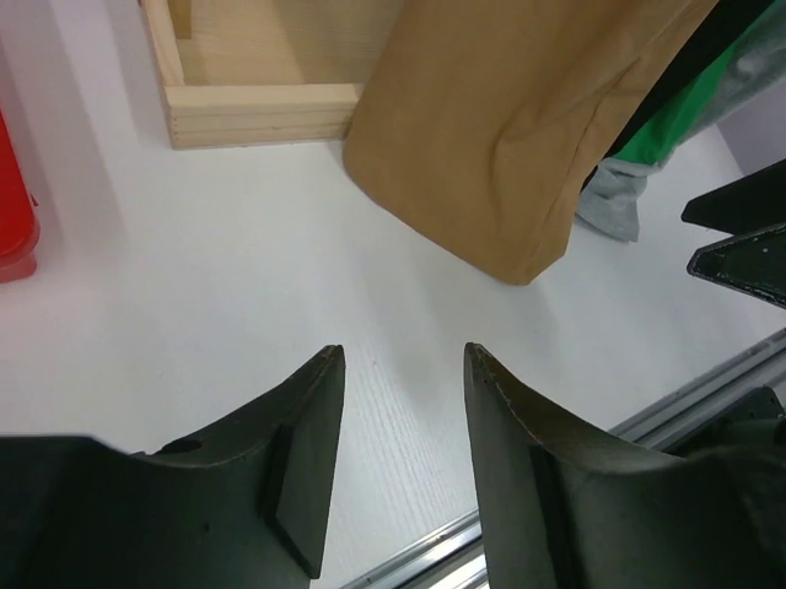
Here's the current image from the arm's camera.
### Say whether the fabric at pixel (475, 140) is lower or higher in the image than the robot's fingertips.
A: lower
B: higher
B

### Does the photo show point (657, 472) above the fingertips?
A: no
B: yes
A

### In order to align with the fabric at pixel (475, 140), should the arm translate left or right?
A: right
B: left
A

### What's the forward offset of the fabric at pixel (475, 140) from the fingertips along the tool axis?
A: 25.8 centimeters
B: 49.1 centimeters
A

